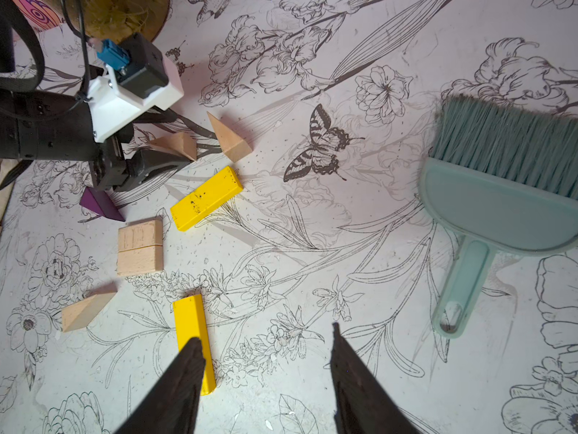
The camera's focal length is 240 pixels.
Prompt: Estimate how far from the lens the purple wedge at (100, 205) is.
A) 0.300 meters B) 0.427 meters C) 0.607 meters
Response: A

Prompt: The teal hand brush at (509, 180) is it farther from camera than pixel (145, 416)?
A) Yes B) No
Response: A

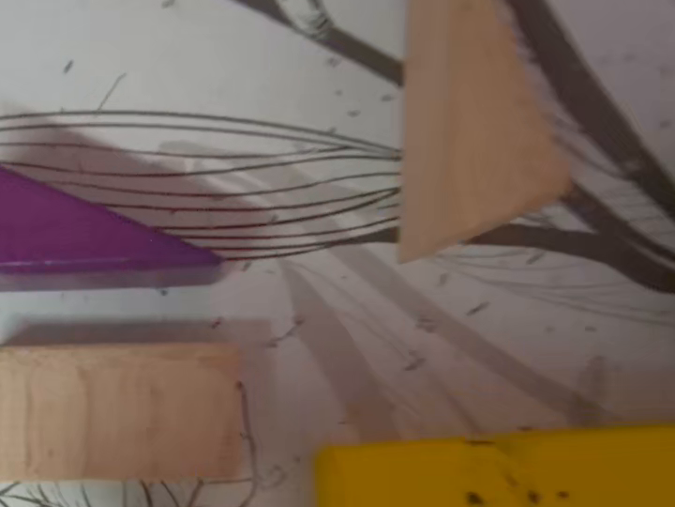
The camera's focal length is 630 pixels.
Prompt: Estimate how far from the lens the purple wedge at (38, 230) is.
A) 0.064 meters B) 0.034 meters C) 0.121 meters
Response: C

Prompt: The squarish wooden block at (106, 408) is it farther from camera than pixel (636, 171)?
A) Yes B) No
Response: B

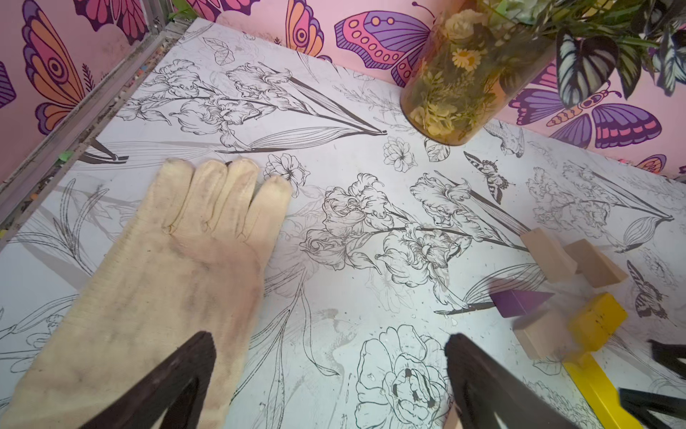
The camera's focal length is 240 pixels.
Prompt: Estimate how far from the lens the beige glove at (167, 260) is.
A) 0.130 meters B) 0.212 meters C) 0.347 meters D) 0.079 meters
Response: B

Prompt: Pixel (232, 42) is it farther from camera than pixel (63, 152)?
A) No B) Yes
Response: B

